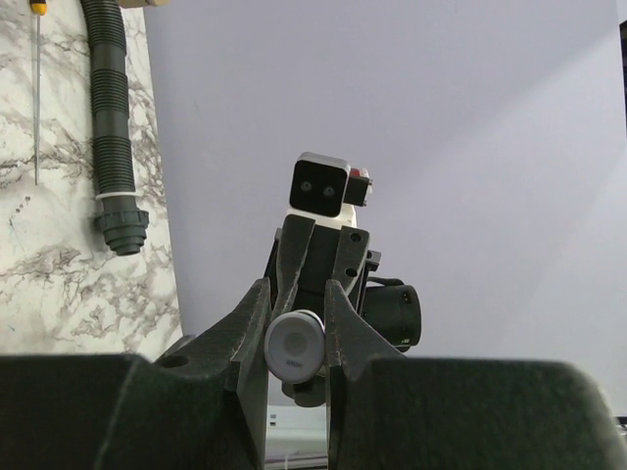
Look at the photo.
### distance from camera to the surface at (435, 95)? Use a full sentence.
The camera is separated from the surface at (435, 95) by 77 cm.

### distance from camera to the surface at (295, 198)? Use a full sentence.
The camera is separated from the surface at (295, 198) by 30 cm.

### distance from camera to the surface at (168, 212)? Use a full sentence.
The camera is separated from the surface at (168, 212) by 81 cm.

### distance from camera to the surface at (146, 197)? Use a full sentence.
The camera is separated from the surface at (146, 197) by 69 cm.

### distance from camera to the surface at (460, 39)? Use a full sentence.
The camera is separated from the surface at (460, 39) by 76 cm.

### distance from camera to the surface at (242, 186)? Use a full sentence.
The camera is separated from the surface at (242, 186) by 80 cm.

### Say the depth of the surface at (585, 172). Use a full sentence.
Measured from the camera, the surface at (585, 172) is 77 cm away.

